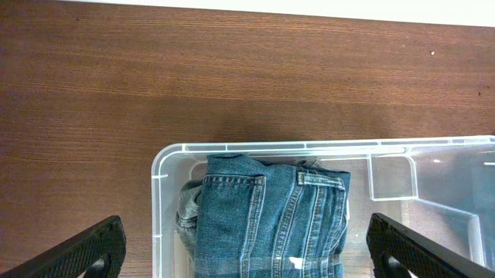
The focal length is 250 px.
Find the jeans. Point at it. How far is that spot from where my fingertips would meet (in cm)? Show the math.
Where the fingertips would meet: at (245, 228), depth ≈ 9.5 cm
Jeans: at (268, 226), depth ≈ 27.4 cm
Ahead = object depth - fingertip depth = 27.4 - 9.5 = 17.9 cm
Right of the fingertips ≈ 2.3 cm
Down from the fingertips ≈ 6.1 cm
Distance = sqrt(ahead^2 + right^2 + down^2) = sqrt(17.9^2 + 2.3^2 + 6.1^2) = 19.1 cm
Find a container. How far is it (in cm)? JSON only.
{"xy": [423, 178], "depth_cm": 40.8}
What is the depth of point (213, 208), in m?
0.253
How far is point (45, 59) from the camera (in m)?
0.385
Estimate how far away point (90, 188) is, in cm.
37.1
